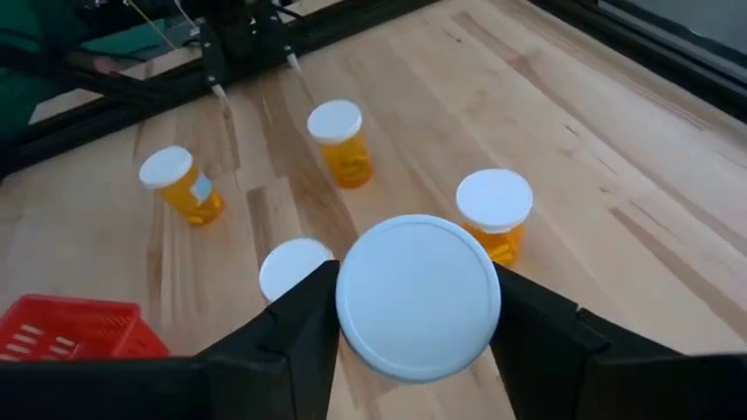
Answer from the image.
Does the round white cap at column 335, row 118 measure less than 3 centimetres from side to side?
=> no
What's the distance to the round white cap at column 335, row 118 from the camera position? Round it.
=> 31 centimetres
